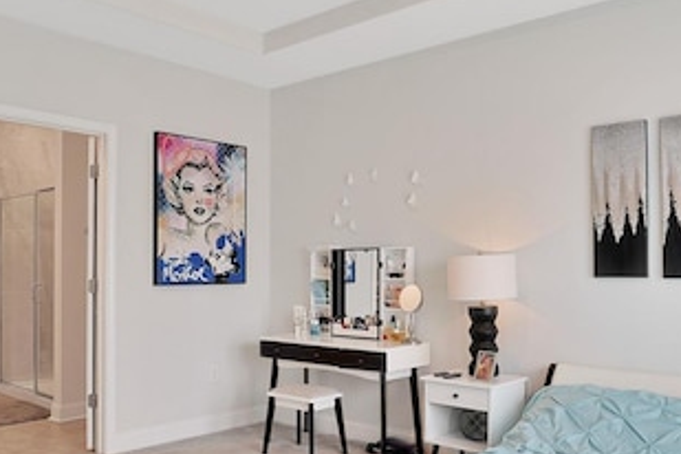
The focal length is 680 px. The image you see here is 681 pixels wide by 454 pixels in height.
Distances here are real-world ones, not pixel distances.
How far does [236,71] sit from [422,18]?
1.63 m

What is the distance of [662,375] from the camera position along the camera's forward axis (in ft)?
10.9

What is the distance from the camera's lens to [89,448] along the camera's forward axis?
444 centimetres

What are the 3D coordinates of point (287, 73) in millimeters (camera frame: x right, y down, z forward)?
(-387, -1105, 5027)

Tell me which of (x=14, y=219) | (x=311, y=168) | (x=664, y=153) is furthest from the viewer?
(x=14, y=219)

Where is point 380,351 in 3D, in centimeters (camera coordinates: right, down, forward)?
(24, 76, 408)

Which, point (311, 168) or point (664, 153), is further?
point (311, 168)

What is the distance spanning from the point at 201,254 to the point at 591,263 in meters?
2.67

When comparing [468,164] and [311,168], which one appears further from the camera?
[311,168]

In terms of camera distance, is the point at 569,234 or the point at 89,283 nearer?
the point at 569,234

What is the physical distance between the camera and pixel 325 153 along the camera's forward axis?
5047mm

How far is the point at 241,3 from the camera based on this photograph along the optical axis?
3981mm

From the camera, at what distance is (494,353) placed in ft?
12.8

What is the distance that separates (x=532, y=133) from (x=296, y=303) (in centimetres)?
220

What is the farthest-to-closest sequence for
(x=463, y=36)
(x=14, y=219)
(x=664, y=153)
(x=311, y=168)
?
(x=14, y=219) > (x=311, y=168) > (x=463, y=36) > (x=664, y=153)

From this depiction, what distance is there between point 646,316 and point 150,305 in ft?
10.1

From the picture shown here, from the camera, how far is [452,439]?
12.4ft

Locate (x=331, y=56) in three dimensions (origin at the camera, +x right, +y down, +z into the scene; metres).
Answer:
(-0.06, -1.13, 4.61)

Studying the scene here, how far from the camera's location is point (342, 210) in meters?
4.93

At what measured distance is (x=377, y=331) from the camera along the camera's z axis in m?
4.57

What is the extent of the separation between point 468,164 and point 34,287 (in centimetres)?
425

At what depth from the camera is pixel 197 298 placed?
4873mm

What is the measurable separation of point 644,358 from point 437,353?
1301 mm
